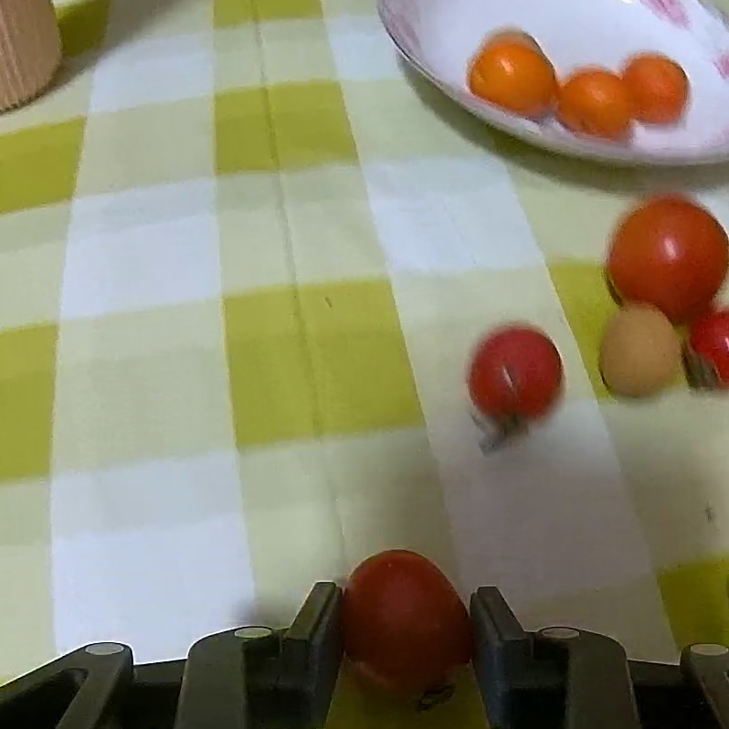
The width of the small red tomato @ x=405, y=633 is 3.1 cm.
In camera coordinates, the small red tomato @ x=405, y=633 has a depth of 13.9 cm.
